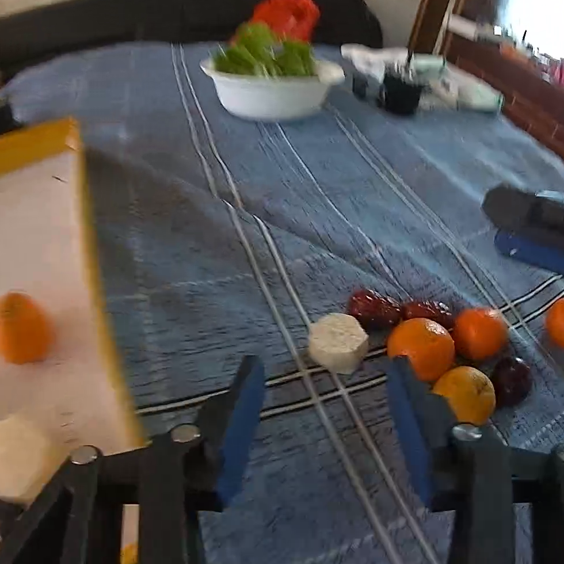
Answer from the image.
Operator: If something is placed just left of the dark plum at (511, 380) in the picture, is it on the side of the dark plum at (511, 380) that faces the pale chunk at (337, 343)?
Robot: Yes.
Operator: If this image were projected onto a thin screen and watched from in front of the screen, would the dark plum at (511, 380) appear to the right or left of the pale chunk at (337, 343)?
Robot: Right.
